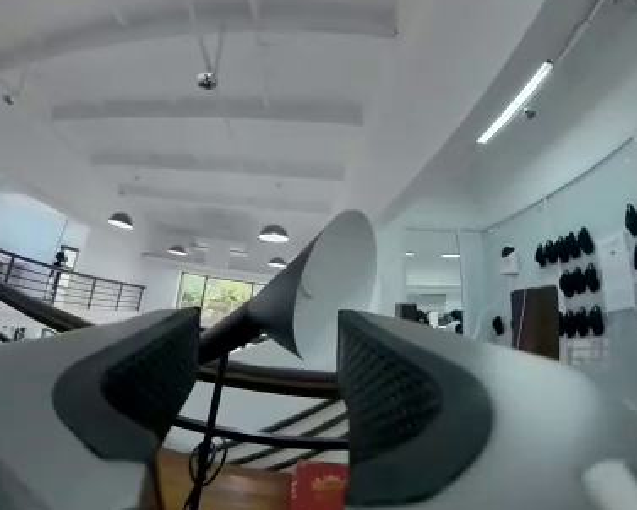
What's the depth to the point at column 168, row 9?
Approximately 1510 mm.

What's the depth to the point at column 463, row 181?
Approximately 3981 mm.

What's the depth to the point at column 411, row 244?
Approximately 4088 mm.

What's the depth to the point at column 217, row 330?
Approximately 363 mm.

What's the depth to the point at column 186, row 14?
Approximately 1624 mm.

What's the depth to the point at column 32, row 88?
Approximately 1896 mm.

